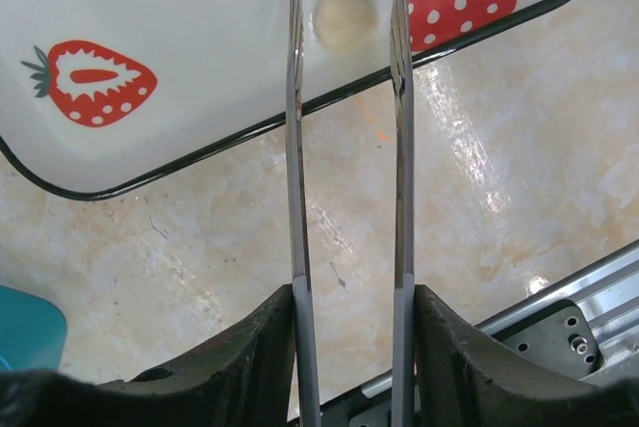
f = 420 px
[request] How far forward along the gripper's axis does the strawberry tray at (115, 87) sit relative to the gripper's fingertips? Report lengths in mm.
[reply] 137 mm
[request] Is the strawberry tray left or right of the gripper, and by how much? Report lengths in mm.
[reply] 140 mm to the left
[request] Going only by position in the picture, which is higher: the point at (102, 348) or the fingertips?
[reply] the fingertips
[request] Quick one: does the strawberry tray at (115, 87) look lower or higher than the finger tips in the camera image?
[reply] higher
